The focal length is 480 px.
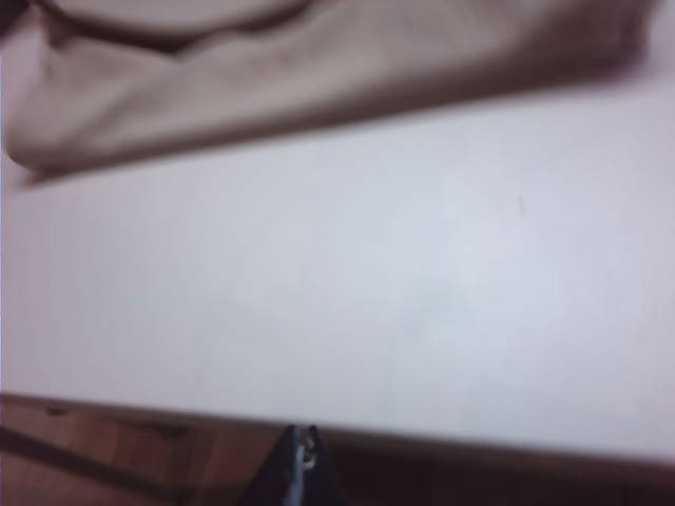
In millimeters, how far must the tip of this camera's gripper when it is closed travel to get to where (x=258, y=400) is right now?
124

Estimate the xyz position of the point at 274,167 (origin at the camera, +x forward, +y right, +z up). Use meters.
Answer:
(0.306, -0.044, 0.054)

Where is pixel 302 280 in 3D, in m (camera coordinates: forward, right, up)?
(0.241, -0.021, -0.015)

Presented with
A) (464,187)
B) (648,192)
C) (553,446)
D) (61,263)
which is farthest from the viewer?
(61,263)

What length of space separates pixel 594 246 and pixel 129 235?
28.5 cm

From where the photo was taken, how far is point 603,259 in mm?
183

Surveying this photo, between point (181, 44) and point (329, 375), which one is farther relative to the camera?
point (181, 44)

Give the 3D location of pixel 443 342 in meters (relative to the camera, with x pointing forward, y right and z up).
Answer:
(0.192, 0.040, -0.036)

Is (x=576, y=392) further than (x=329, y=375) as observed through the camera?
No

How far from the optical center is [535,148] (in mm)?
225

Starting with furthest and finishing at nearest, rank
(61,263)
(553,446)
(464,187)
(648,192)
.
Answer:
(61,263)
(464,187)
(648,192)
(553,446)

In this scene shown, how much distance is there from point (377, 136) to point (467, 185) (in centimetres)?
7.2

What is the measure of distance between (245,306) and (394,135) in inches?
4.97

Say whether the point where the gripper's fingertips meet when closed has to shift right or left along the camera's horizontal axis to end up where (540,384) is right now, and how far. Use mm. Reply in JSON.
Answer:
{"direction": "right", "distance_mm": 78}

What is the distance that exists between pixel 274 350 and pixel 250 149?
160 millimetres

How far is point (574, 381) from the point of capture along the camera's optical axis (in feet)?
0.539

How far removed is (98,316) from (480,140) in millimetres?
245

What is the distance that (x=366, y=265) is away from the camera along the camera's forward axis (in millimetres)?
230

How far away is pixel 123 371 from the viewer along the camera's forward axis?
25.9cm

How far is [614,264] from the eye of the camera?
0.180m

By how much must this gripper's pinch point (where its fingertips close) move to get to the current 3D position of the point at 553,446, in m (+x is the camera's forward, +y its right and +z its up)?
(0.061, 0.077, -0.026)

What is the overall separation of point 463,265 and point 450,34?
132 mm

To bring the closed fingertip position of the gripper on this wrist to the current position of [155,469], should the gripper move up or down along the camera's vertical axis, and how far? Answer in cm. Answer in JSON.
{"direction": "down", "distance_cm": 51.2}

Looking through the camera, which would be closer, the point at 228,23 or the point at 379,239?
the point at 379,239

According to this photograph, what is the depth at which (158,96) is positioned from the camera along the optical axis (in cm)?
38.7

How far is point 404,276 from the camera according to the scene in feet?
0.712

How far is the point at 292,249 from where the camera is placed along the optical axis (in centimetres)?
25.7
